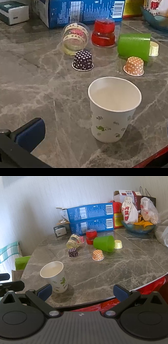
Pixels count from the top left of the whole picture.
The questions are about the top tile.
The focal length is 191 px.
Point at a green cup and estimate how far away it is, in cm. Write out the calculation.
Position in the image: (134, 47)
Endpoints: (117, 44), (150, 48)
Size in the image = √((150 − 117)² + (48 − 44)²) = 33 px
Actual size ≈ 8.3 cm
Depth = focal length × actual size / size in the image = 191 × 8.3 / 33 = 48.0 cm
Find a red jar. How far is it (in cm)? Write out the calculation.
Position in the image: (103, 33)
Endpoints: (103, 18), (103, 47)
Size in the image = 47 − 18 = 29 px
Actual size ≈ 8.1 cm
Depth = focal length × actual size / size in the image = 191 × 8.1 / 29 = 53.3 cm
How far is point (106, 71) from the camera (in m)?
0.43
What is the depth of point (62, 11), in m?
0.59
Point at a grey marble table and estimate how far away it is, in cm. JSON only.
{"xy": [17, 74], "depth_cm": 38.7}
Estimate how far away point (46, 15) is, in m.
0.59
